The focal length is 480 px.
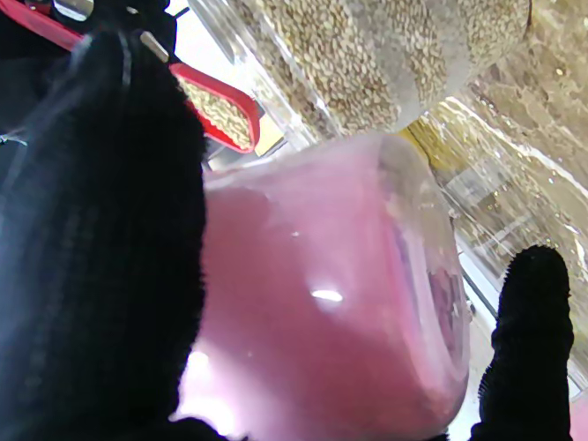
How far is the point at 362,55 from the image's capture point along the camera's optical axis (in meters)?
0.140

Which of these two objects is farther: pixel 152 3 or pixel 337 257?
pixel 152 3

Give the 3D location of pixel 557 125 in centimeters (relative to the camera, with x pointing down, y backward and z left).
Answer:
(-3.8, -18.1, -10.4)

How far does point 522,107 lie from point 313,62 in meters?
0.111

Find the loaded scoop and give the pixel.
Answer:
[219, 116]

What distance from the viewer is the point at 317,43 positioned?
13.7 centimetres

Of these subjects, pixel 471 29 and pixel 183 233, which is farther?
pixel 471 29

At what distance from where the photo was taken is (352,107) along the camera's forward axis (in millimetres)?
147

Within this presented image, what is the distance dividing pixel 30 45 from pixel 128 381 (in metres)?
0.197

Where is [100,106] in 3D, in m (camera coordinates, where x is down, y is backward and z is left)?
(-0.014, -0.065, 0.024)

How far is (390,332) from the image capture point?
8.0 cm

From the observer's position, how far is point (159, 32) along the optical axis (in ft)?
0.810

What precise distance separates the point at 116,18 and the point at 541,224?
242 millimetres

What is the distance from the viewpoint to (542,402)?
0.104 meters

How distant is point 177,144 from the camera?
68 mm

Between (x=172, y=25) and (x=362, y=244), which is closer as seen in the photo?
(x=362, y=244)

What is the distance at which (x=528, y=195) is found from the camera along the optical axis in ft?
0.835

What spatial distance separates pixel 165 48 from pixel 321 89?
131mm
